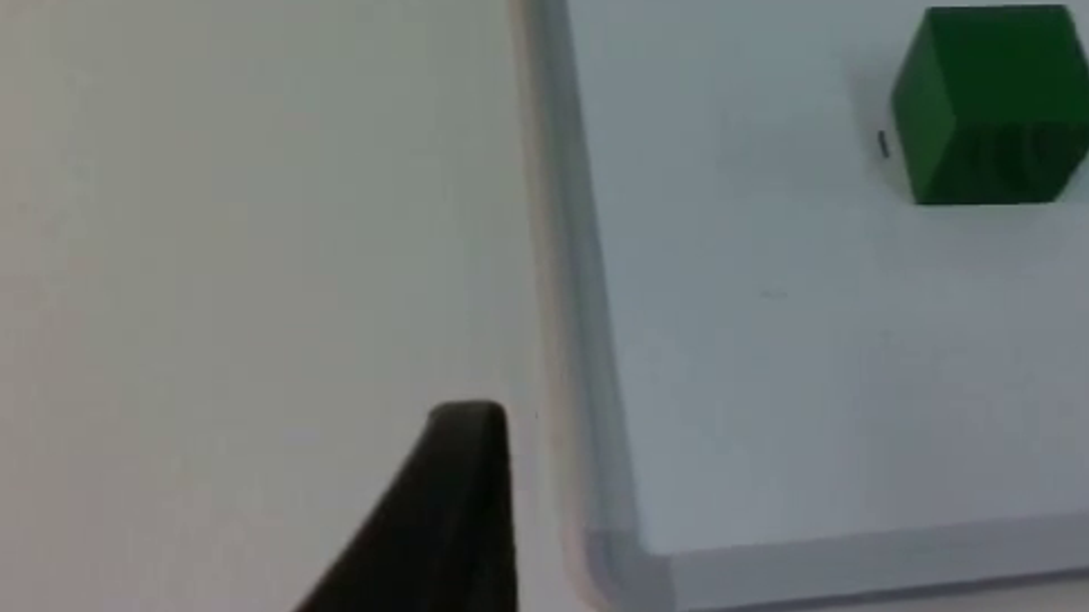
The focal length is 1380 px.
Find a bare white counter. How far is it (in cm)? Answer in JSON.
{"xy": [156, 73], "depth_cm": 50.0}
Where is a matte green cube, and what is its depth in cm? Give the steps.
Position in the image: (997, 106)
Endpoints: (999, 7), (999, 203)
Span in pixels = 203 - 7 = 196 px
Actual span: about 6.7 cm
Distance from the camera = focal length * actual span / span in pixels = 1380 * 6.7 / 196 = 47.2 cm
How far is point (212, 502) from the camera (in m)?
0.402
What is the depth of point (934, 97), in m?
0.451
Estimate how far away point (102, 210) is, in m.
0.463
